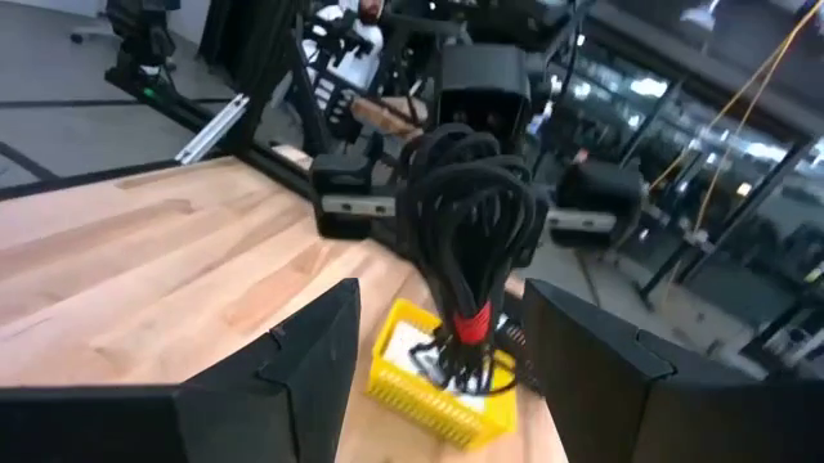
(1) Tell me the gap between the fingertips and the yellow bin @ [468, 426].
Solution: 33.7 cm.
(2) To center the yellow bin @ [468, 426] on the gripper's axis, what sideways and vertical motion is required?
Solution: 4.5 cm right, 26.0 cm down.
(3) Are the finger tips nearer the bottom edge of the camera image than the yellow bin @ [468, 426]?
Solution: No.
